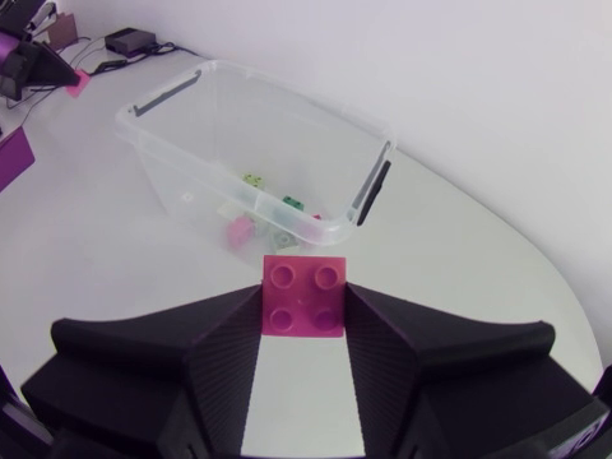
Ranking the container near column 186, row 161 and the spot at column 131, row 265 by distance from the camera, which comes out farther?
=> spot at column 131, row 265
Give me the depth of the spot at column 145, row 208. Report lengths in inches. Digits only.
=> 15.7
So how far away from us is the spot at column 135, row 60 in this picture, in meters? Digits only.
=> 0.681
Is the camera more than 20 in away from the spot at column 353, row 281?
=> No
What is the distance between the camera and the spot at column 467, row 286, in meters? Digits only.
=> 0.409
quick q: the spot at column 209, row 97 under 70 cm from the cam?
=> Yes
